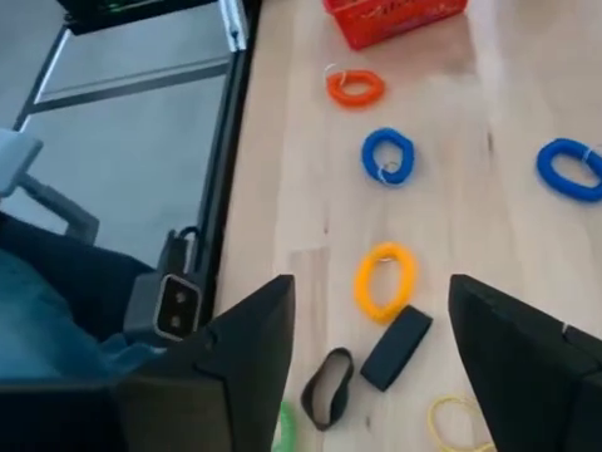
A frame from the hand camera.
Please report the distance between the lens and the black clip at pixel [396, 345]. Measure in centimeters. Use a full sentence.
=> The black clip at pixel [396, 345] sits 26.9 cm from the camera.
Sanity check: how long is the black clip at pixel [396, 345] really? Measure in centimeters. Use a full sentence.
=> The true length of the black clip at pixel [396, 345], not its pixel size, is 5.7 cm.
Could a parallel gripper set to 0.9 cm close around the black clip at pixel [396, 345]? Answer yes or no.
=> No.
